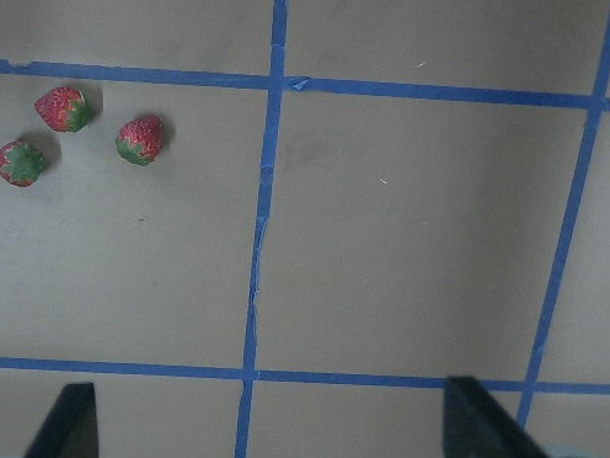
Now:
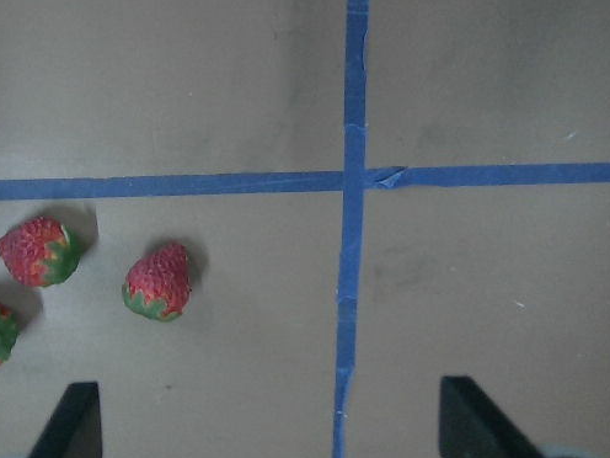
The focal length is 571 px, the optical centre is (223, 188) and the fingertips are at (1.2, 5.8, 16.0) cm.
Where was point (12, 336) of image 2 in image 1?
[40, 165]
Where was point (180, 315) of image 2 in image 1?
[153, 161]
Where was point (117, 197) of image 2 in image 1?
[117, 81]
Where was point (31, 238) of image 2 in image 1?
[60, 95]
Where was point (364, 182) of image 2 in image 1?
[282, 85]
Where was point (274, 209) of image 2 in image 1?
[221, 99]
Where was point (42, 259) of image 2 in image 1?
[66, 109]
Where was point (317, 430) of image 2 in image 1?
[241, 261]
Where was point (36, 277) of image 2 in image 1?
[61, 121]
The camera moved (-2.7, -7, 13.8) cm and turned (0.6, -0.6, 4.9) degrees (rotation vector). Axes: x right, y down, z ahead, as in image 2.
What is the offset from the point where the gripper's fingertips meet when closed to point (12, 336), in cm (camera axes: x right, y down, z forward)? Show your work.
Same point in image 1: (40, 165)
Lens distortion: small
Corrected for the turn = (40, 165) rotated by (-0.6, 0.6, -4.9) degrees = (46, 186)
Shift in y = 186 − 336 = -150 px
Pixels from centre = 186 − 188 = -2 px
Depth = (focal length × move down − pixels from centre × move ahead) ÷ shift = (571 × (-7) − (-2) × 13.8) ÷ (-150) = (-3997 − (-27.6)) ÷ (-150) = -3969.4 ÷ (-150) = 26.5 cm
Right of the camera = (x − centre x) × depth ÷ focal length = (12 − 223) × 26.5 ÷ 571 = -9.8 cm
Down from the camera = (y − centre y) × depth ÷ focal length = (336 − 188) × 26.5 ÷ 571 = 6.9 cm
Offset = (right, down, depth) − fingertips = (-9.8, 6.9, 26.5) − (1.2, 5.8, 16.0) = (-11.0, 1.1, 10.5) cm
Between the fingers? no
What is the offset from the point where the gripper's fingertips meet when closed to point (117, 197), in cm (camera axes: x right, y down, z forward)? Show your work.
Same point in image 1: (117, 81)
Lens distortion: small
Corrected for the turn = (117, 81) rotated by (-0.6, 0.6, -4.9) degrees = (115, 97)
Shift in y = 97 − 197 = -100 px
Pixels from centre = 97 − 188 = -91 px
Depth = (focal length × move down − pixels from centre × move ahead) ÷ shift = (571 × (-7) − (-91) × 13.8) ÷ (-100) = (-3997 − (-1255.8)) ÷ (-100) = -2741.2 ÷ (-100) = 27.4 cm
Right of the camera = (x − centre x) × depth ÷ focal length = (117 − 223) × 27.4 ÷ 571 = -5.1 cm
Down from the camera = (y − centre y) × depth ÷ focal length = (197 − 188) × 27.4 ÷ 571 = 0.4 cm
Offset = (right, down, depth) − fingertips = (-5.1, 0.4, 27.4) − (1.2, 5.8, 16.0) = (-6.3, -5.4, 11.4) cm
Between the fingers? no
